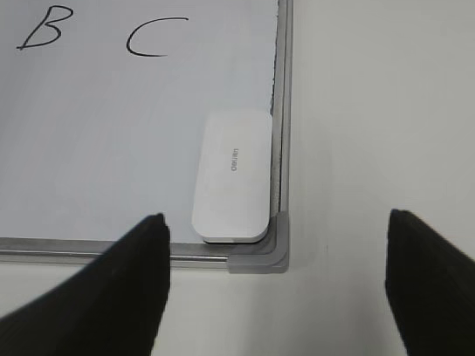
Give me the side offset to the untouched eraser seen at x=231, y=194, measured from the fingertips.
3.3 centimeters left
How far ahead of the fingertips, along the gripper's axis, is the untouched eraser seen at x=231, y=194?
~19.7 centimeters
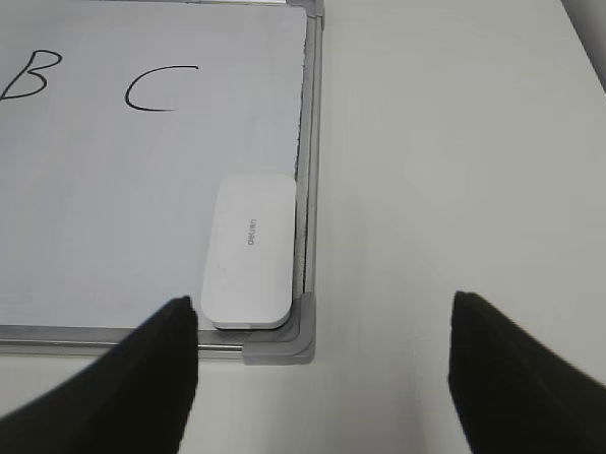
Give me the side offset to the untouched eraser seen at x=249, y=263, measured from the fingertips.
4.7 centimeters left
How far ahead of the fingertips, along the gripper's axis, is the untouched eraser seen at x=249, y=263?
~20.3 centimeters
